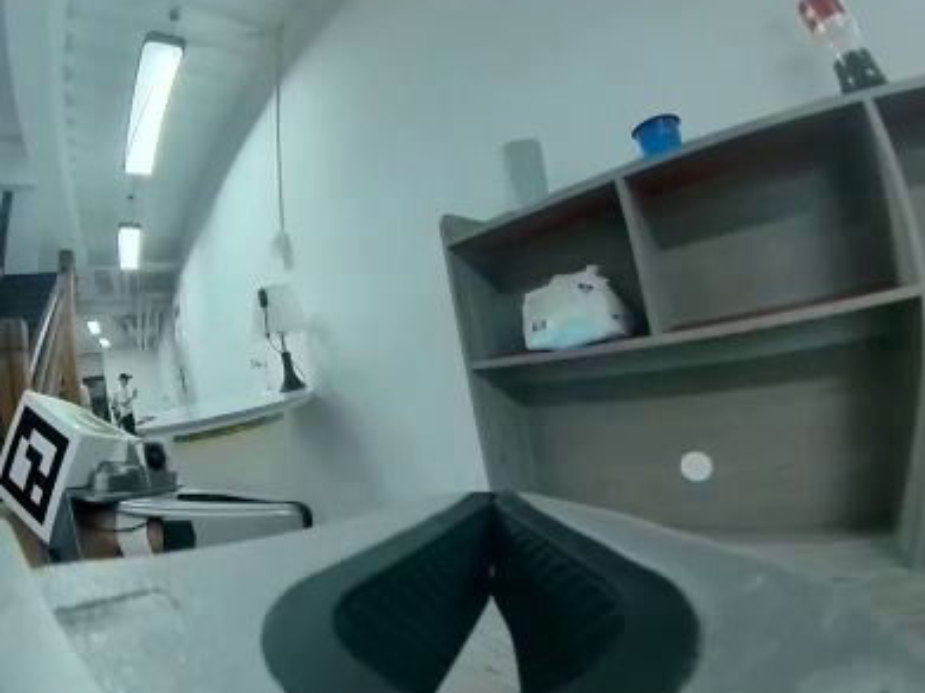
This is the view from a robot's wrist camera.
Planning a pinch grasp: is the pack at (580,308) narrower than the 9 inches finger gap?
yes
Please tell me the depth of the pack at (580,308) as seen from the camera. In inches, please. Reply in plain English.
The range from the camera to the pack at (580,308) is 19.3 inches.
